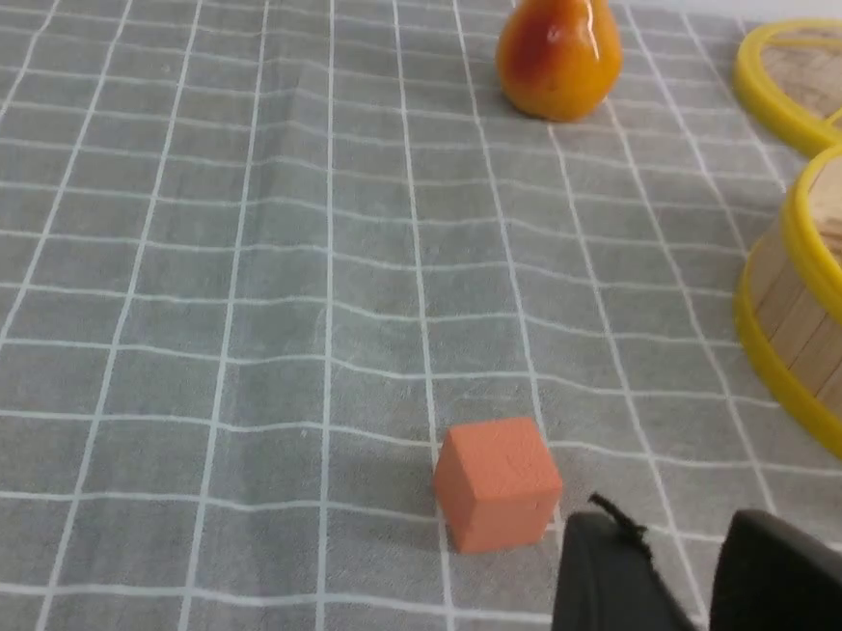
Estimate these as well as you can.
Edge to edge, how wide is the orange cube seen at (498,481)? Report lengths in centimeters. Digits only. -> 5.0
